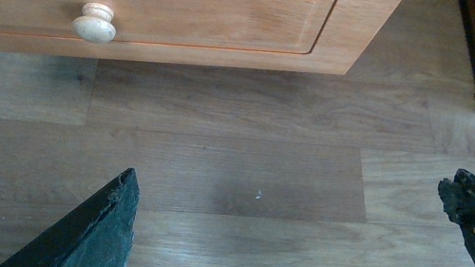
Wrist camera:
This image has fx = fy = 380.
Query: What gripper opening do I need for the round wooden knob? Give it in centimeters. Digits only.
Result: 2.2
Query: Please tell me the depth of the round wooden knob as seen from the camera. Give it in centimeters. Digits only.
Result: 22.5
